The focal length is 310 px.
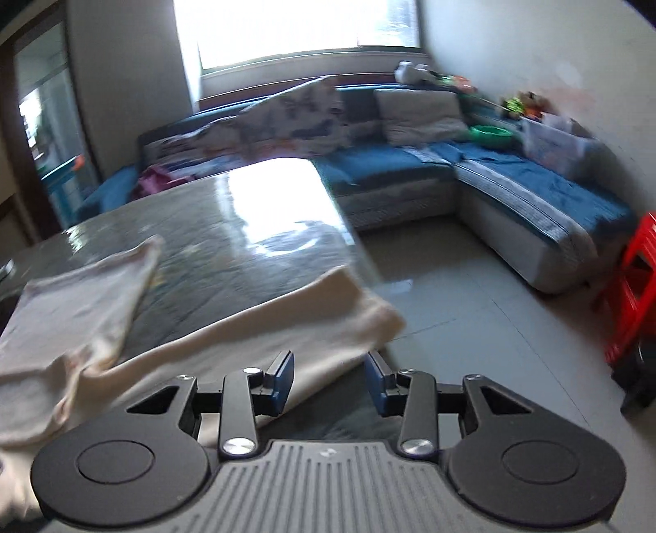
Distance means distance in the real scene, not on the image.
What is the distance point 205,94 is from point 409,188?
187.9cm

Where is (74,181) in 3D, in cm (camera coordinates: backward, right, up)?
(-249.2, -294.8, 121.2)

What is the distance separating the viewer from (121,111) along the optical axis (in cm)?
143.8

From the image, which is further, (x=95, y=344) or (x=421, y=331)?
(x=421, y=331)

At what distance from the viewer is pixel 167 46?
4.221 feet

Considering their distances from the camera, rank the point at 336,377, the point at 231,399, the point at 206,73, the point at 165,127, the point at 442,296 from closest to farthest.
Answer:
the point at 231,399, the point at 336,377, the point at 442,296, the point at 165,127, the point at 206,73

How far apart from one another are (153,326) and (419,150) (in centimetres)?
172.0

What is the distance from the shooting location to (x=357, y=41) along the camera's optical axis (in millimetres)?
2127

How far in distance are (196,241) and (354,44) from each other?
2835mm

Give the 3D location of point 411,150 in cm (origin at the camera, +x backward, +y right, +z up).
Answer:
(-158.8, 48.5, 77.2)

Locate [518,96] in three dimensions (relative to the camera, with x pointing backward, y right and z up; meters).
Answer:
(-1.412, 1.247, 1.226)

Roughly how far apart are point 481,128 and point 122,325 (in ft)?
6.865

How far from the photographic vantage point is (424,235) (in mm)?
1521

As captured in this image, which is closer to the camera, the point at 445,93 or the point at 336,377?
the point at 336,377

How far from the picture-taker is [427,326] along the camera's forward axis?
3.500 ft

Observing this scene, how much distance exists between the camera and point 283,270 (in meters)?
0.271

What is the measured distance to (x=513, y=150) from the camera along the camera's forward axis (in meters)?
1.479

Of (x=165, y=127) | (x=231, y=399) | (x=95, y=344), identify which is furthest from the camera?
(x=165, y=127)

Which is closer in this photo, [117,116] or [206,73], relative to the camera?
[117,116]

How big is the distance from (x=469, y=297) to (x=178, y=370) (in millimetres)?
1181

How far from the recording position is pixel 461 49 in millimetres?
1785

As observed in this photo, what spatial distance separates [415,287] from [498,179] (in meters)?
0.646

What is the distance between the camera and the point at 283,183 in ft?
1.446
